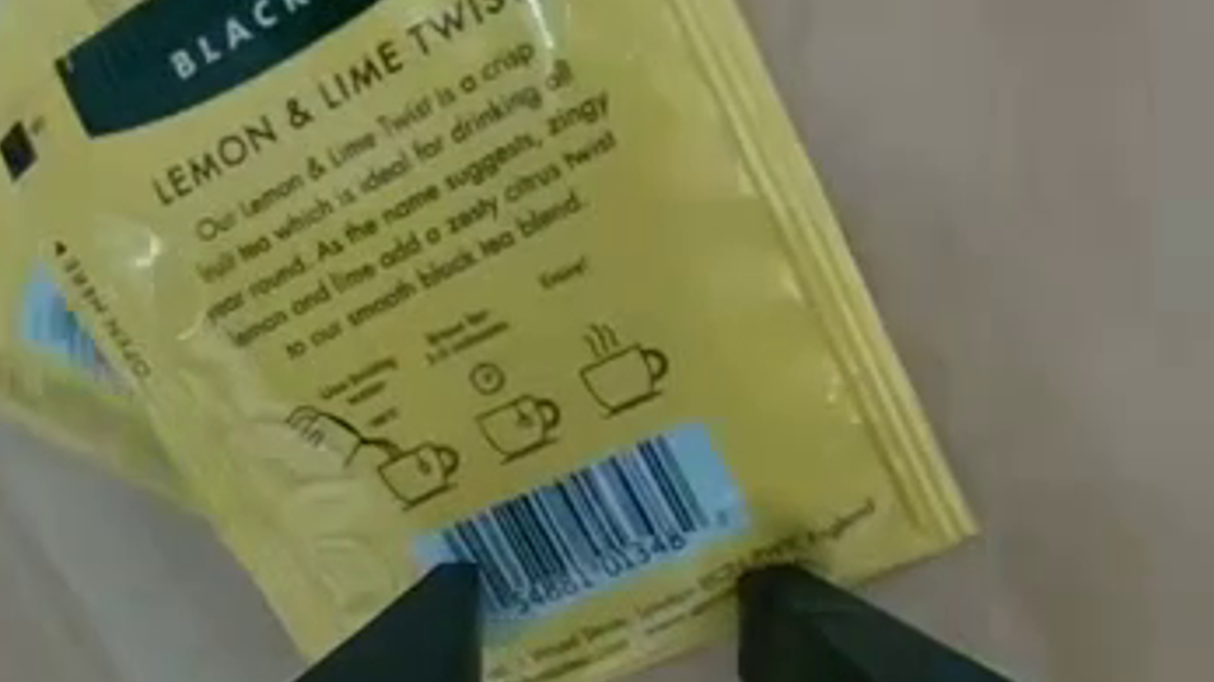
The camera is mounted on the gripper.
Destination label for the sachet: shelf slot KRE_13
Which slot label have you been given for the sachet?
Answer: Shelf slot KRE_13
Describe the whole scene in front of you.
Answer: A yellow tea sachet lies at an angle on a pale, plain surface, printed with a description, small brewing drawings and a barcode. Part of another yellow packet shows beneath it on the left. The two dark tips of my gripper reach in from the bottom.
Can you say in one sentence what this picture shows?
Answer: It shows yellow Lemon & Lime Twist tea sachets lying on a pale surface, with my dark gripper fingers at the bottom edge.
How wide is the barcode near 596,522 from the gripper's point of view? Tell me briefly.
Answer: Something like 0.4 in.
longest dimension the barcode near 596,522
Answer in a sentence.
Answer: It's about 0.9 in long.
